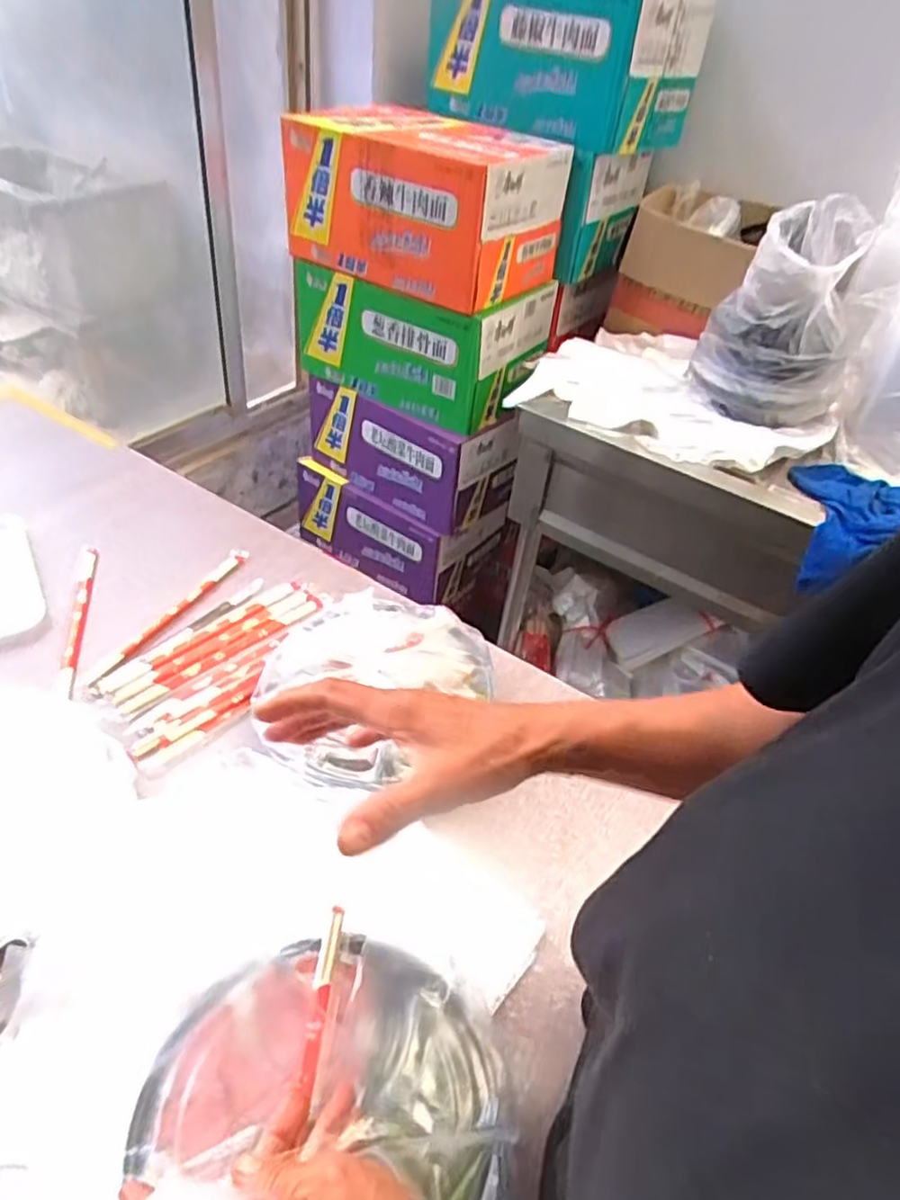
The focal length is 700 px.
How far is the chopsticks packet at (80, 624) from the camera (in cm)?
75.5
